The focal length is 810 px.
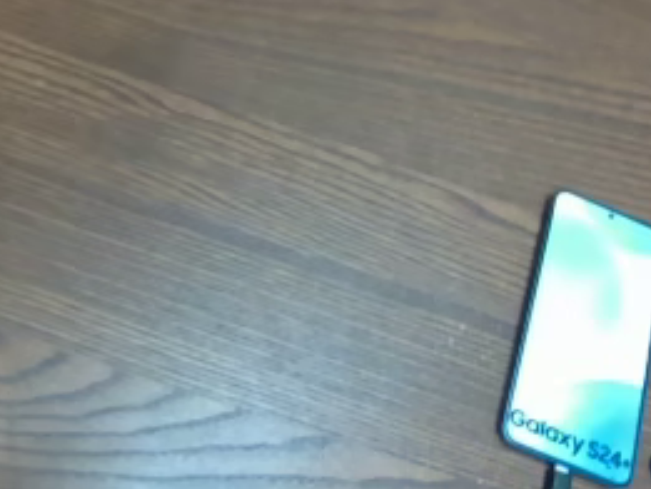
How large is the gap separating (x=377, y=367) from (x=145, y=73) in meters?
0.21

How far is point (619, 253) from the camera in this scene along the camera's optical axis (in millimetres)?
506

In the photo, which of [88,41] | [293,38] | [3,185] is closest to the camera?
[3,185]

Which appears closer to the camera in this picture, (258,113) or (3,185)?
(3,185)

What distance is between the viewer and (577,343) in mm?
482

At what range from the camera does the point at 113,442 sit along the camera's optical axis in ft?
1.30

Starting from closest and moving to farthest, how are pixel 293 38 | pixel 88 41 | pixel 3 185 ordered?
pixel 3 185 < pixel 88 41 < pixel 293 38

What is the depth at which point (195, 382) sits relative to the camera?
416 millimetres

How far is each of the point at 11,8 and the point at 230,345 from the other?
23.3 centimetres

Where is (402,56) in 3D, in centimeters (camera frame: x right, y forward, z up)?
(4.8, 51.4, 12.0)

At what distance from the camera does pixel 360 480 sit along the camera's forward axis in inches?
16.78

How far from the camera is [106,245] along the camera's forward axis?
16.65 inches

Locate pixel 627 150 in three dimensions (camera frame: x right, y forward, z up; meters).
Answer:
(0.192, 0.541, 0.061)

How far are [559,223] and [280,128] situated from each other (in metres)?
0.18

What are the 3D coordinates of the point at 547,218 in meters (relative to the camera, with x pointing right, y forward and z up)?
(0.132, 0.506, 0.017)

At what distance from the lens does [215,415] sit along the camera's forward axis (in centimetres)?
41.4

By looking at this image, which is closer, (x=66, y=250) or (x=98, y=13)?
(x=66, y=250)

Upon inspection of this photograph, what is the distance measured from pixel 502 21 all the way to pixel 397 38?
0.260ft

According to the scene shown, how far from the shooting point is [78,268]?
0.41 meters

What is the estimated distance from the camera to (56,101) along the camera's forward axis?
43.8cm

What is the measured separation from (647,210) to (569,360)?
12.0cm

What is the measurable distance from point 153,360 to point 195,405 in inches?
1.22

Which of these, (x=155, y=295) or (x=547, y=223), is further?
(x=547, y=223)
